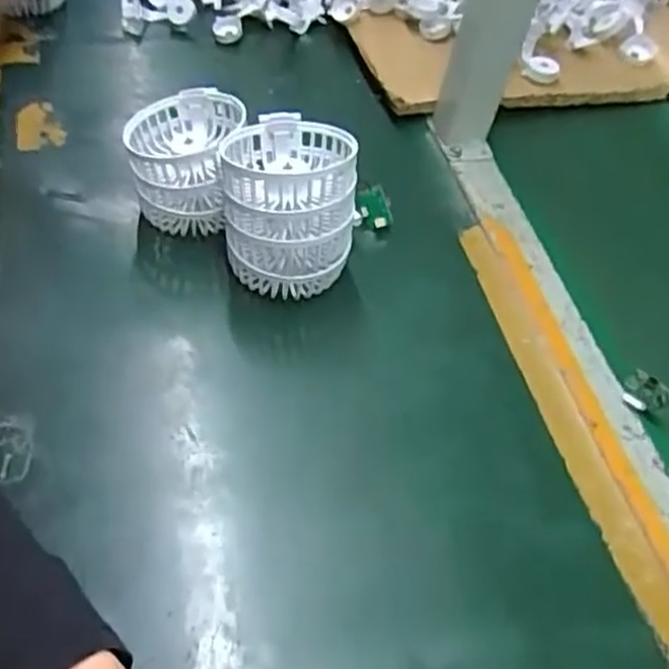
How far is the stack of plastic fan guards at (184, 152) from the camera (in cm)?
54.7
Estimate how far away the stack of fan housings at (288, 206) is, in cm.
51.4
